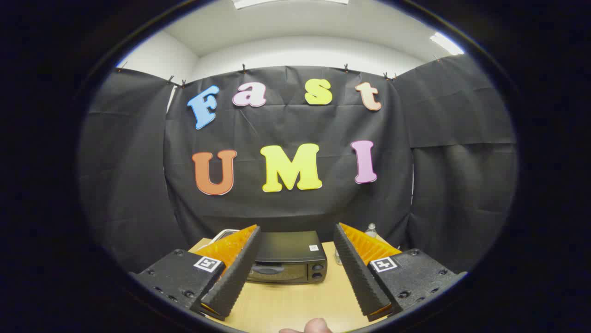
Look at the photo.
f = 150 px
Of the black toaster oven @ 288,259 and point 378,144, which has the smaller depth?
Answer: The black toaster oven @ 288,259.
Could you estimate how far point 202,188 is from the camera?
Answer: Around 80.9 cm.
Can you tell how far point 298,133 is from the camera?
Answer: Around 87.8 cm.
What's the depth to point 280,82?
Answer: Around 88.0 cm.
